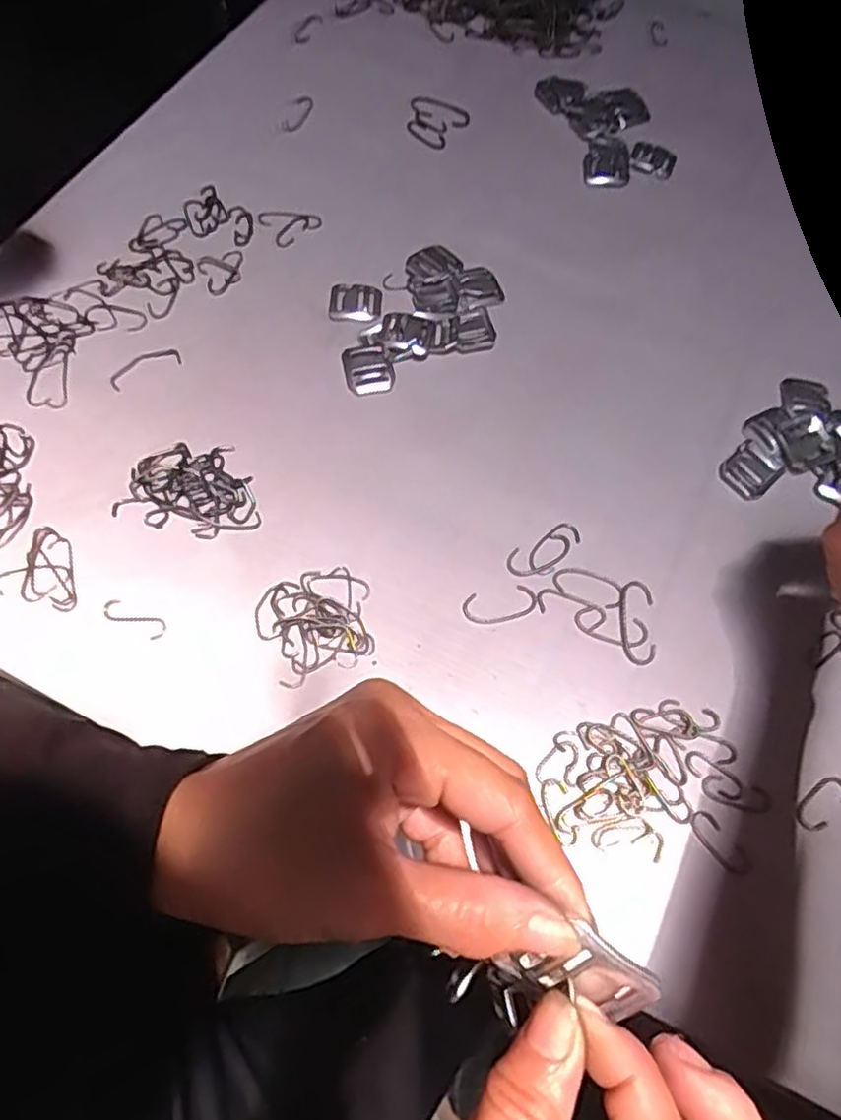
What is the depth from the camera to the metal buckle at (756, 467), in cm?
41.4
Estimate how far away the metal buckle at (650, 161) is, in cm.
53.2
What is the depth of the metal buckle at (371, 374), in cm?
43.1
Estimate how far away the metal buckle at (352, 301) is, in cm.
45.6
